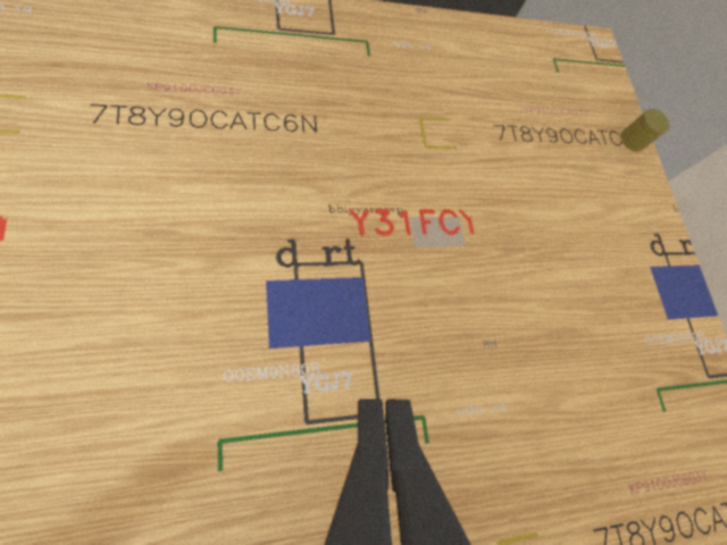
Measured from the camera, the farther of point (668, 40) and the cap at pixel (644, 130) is point (668, 40).
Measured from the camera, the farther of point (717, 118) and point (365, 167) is point (717, 118).
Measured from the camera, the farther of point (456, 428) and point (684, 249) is point (684, 249).
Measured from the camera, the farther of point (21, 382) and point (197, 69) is point (197, 69).
